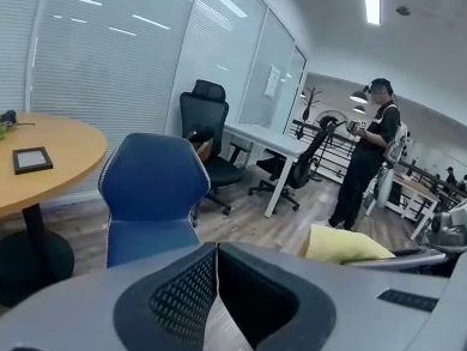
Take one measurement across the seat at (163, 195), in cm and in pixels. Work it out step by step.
Physical size ~ 42.5 cm
Opposite edges: (105, 201), (207, 192)
Size in the image = sqrt((207 - 105)**2 + (201 - 192)**2) = 102 px
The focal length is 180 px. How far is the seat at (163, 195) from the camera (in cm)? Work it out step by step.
Depth = focal length * physical size / size in the image = 180 * 42.5 / 102 = 75.0 cm
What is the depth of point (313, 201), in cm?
228.2
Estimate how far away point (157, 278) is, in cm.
6.7
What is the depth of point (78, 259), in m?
0.822
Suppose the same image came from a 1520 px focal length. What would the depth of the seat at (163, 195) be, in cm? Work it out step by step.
Depth = focal length * physical size / size in the image = 1520 * 42.5 / 102 = 633.3 cm
